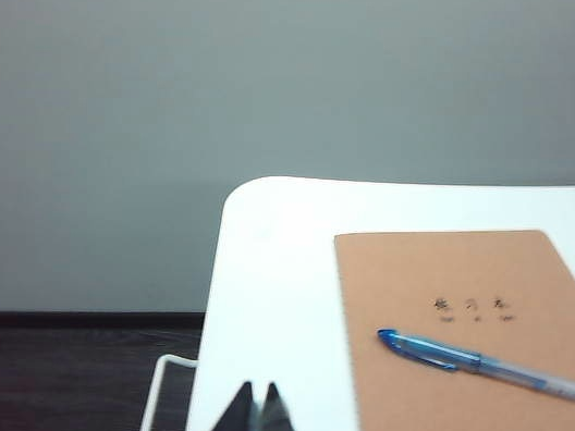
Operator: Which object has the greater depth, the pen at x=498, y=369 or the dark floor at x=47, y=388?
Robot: The dark floor, it's more distant.
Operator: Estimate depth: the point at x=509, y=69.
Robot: Somewhere near 76.6 cm.
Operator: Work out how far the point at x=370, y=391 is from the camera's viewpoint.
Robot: I'd say 31.2 cm.
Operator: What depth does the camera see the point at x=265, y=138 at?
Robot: It's roughly 86.6 cm from the lens.
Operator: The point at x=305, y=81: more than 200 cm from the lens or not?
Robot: No
